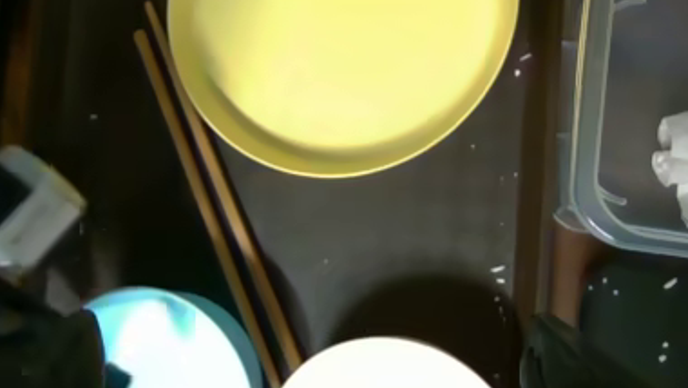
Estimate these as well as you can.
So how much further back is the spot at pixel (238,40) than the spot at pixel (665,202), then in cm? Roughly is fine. About 4 cm.
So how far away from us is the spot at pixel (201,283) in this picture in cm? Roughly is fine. About 33 cm.
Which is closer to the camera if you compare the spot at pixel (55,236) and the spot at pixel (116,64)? The spot at pixel (55,236).
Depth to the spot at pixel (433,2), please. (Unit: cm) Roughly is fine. About 30 cm.
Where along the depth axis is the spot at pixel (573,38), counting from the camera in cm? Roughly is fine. About 29 cm.
